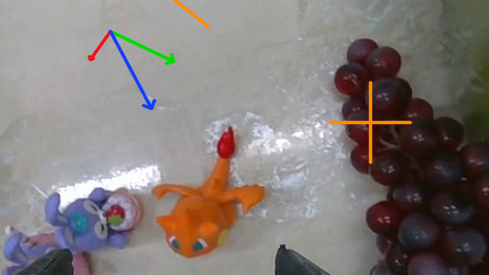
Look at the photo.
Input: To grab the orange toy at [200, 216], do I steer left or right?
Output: Right.
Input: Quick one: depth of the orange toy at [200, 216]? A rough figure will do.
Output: 30cm.
